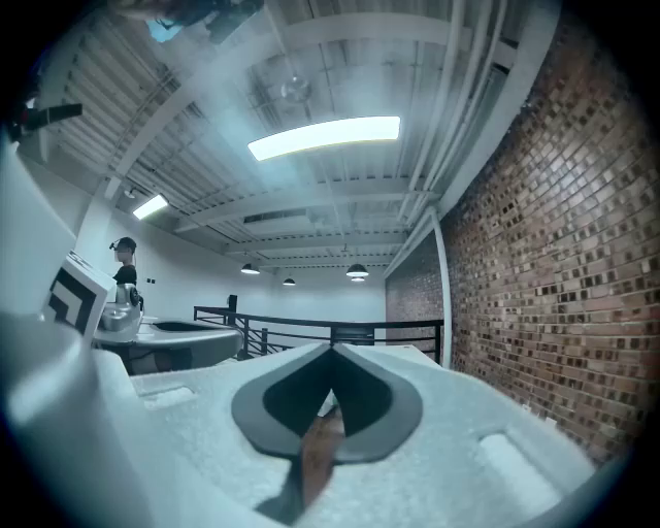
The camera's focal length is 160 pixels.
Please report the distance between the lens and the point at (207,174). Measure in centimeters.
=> 181.8
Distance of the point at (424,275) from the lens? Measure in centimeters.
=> 271.5
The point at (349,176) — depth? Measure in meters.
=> 2.111
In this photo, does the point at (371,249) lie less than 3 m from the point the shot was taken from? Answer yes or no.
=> No.
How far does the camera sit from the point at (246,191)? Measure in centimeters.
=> 232.3
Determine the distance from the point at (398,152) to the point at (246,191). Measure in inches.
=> 94.1
